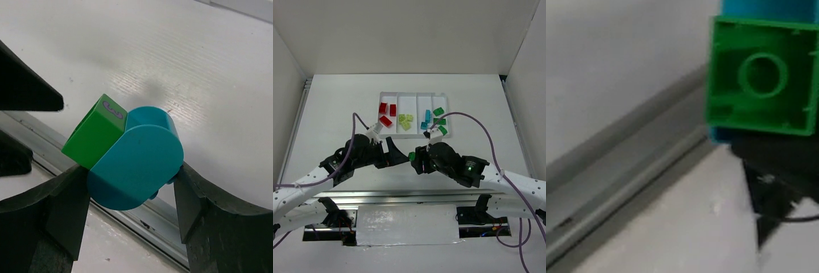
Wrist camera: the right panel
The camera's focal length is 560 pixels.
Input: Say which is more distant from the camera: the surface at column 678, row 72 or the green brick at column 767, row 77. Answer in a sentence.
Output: When the surface at column 678, row 72 and the green brick at column 767, row 77 are compared by camera distance, the farther is the surface at column 678, row 72.
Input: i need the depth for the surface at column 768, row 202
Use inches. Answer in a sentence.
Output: The range from the camera to the surface at column 768, row 202 is 19.4 in.
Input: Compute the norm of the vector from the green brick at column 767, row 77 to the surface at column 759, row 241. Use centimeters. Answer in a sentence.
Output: The distance of the green brick at column 767, row 77 from the surface at column 759, row 241 is about 36.4 cm.
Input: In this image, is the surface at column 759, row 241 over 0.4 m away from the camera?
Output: yes
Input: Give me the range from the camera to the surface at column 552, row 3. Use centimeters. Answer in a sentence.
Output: The surface at column 552, row 3 lies at roughly 31.5 cm from the camera.
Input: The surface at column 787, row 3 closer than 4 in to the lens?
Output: no
